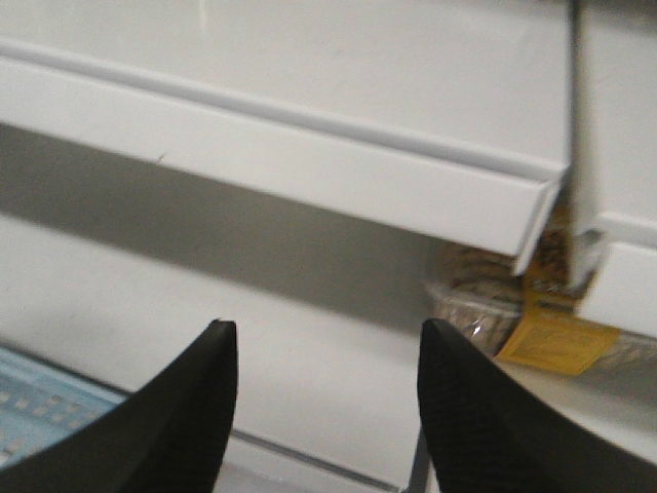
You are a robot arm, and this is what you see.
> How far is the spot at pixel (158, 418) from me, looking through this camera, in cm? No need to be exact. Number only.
8
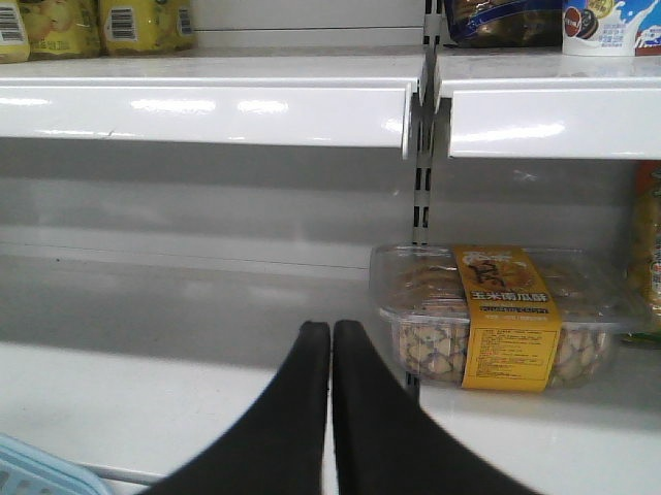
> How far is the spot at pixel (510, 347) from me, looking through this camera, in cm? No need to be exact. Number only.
44
